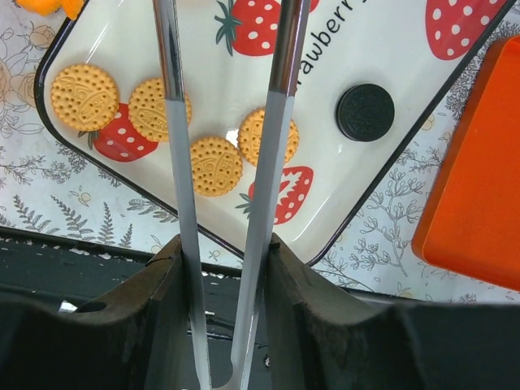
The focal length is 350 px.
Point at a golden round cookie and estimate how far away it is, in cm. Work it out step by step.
Location: (84, 97)
Edge pixels: (51, 97), (119, 97)
Apparent span = 119 - 51 = 68 px
True span ≈ 5.0 cm
Depth = focal length × true span / apparent span = 350 × 5.0 / 68 = 25.7 cm
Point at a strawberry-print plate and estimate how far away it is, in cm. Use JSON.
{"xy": [390, 44], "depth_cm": 28.2}
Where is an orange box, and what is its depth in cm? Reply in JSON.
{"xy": [493, 233], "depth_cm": 32.3}
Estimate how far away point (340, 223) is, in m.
0.306
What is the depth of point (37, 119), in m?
0.275
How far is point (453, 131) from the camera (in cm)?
30.4
